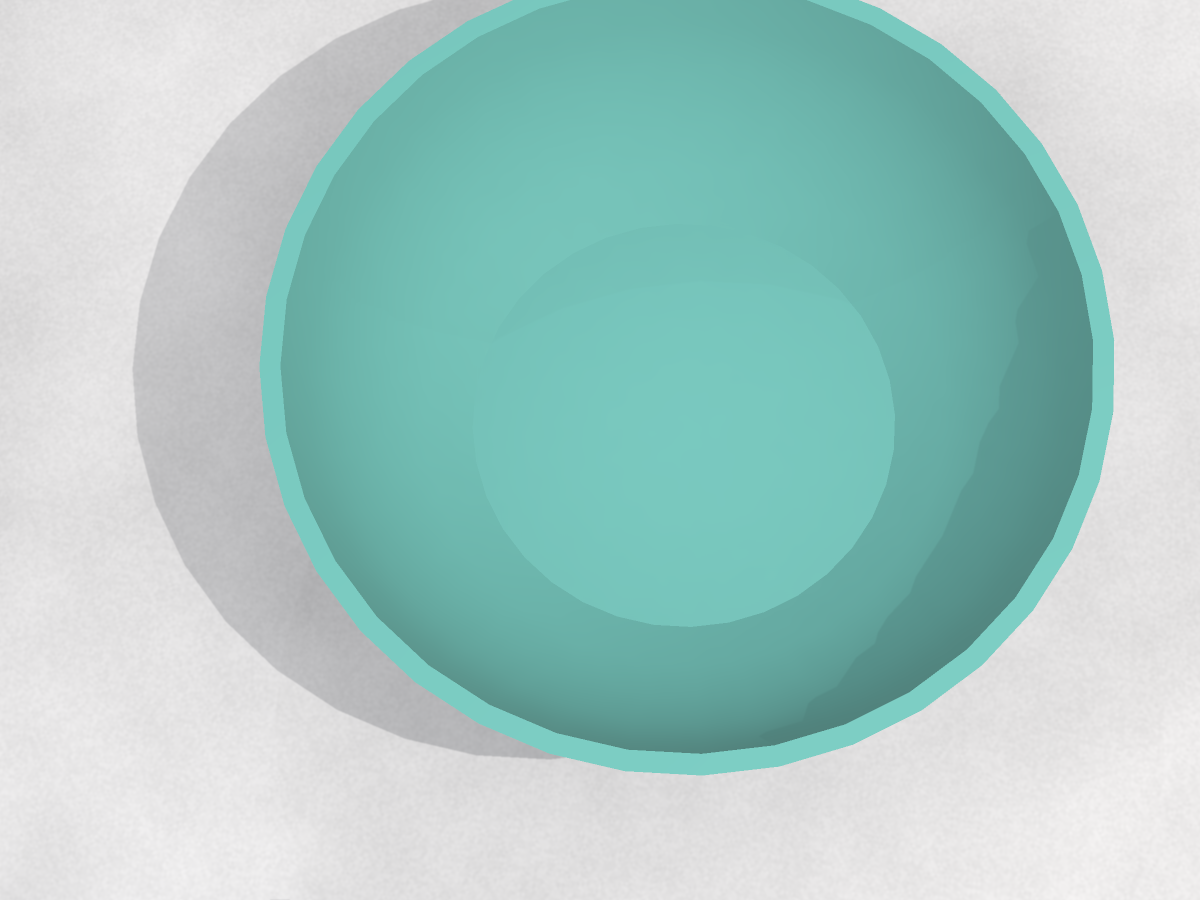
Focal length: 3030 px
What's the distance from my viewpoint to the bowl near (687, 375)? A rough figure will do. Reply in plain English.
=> Looks like 46 cm.
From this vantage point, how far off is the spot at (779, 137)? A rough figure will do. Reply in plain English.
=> Somewhere near 46 cm.
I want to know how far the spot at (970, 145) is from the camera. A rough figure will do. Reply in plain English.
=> That's 45 cm.
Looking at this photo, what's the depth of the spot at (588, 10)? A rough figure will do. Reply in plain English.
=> About 45 cm from the camera.
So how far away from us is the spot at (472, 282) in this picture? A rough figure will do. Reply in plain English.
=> Close to 46 cm.
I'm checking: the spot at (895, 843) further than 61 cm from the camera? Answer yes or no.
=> no
